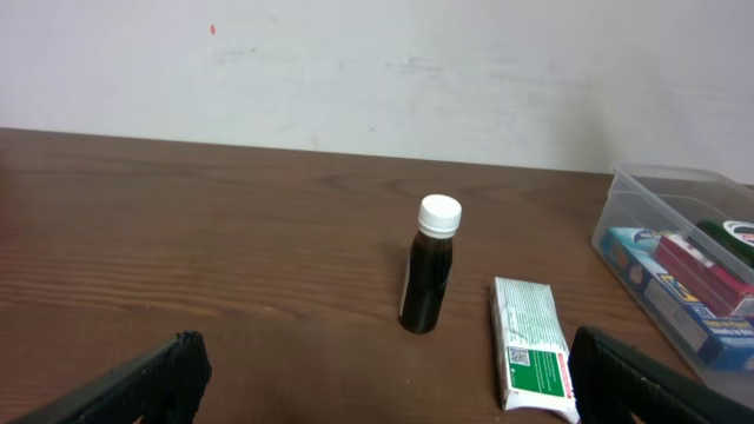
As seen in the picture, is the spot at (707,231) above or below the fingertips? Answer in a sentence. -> The spot at (707,231) appears above the fingertips in the picture.
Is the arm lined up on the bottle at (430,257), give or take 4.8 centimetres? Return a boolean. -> false
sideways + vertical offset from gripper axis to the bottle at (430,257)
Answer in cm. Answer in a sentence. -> In the gripper's frame, pointing the fingers straight at the bottle at (430,257) calls for a shift of 3.7 centimetres to the right and 8.1 centimetres down.
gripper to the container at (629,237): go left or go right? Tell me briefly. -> Right.
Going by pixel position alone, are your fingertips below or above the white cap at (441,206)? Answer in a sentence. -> The fingertips appear below the white cap at (441,206) in the picture.
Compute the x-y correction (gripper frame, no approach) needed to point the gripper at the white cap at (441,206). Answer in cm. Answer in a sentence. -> Shift 4.4 centimetres to the right and 4.4 centimetres down.
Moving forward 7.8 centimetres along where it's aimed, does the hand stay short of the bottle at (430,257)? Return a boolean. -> true
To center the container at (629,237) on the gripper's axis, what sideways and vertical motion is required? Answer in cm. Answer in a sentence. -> The sideways and vertical offset from the gripper's axis to the container at (629,237) is 25.1 centimetres to the right and 11.8 centimetres down.
